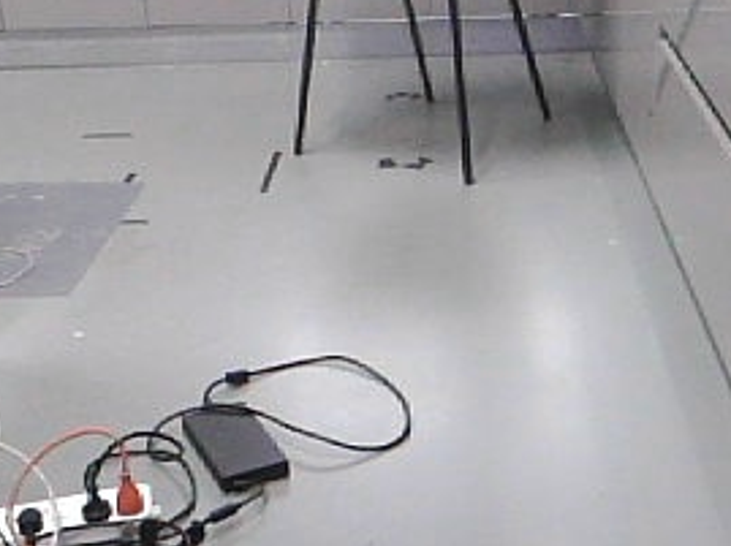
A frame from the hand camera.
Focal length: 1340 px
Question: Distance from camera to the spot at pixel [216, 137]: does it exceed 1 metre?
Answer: yes

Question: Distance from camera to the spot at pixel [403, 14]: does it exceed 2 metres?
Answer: yes

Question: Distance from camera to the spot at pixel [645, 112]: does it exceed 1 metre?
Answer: yes

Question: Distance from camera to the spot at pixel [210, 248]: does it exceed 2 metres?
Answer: yes

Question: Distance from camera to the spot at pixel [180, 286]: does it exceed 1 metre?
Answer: yes

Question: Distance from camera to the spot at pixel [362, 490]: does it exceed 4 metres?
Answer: no

